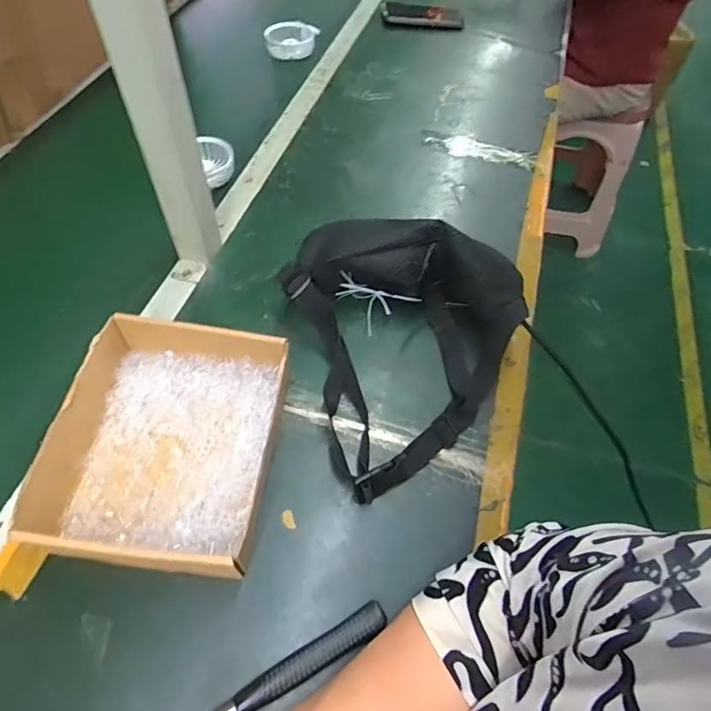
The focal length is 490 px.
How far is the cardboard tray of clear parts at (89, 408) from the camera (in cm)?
44.7
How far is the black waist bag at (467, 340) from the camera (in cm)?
52.2
